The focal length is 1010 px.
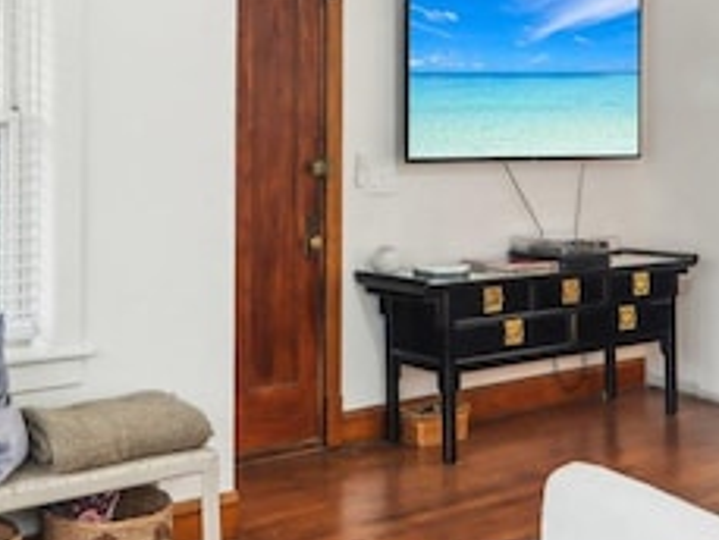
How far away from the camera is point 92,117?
2.86m

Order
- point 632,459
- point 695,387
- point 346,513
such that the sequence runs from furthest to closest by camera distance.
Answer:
point 695,387 → point 632,459 → point 346,513

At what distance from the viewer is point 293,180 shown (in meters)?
4.16

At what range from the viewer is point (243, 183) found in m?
4.01

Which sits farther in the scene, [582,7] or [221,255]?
[582,7]

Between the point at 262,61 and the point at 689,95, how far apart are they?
2.47 metres

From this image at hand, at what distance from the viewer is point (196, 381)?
3.18 meters

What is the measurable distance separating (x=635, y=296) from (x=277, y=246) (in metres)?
1.75

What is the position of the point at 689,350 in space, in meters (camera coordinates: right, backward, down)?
(1.67, -5.48, 0.38)

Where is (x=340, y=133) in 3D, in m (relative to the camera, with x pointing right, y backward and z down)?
(-0.09, -4.26, -0.59)

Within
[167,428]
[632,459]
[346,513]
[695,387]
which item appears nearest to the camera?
[167,428]

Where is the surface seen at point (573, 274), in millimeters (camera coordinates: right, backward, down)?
(915, -4565, 2)

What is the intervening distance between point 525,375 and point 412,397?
0.71 m

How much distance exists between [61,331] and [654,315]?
3.06 metres

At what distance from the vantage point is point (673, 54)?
535cm

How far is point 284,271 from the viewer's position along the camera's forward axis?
4186 mm

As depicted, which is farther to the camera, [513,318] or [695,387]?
[695,387]

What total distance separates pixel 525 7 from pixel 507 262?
1192 millimetres

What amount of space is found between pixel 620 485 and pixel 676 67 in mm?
4111

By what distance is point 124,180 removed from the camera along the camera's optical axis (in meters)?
2.95

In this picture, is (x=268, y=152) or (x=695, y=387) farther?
(x=695, y=387)

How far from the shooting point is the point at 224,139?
3.14m

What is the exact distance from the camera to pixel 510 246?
4925 mm
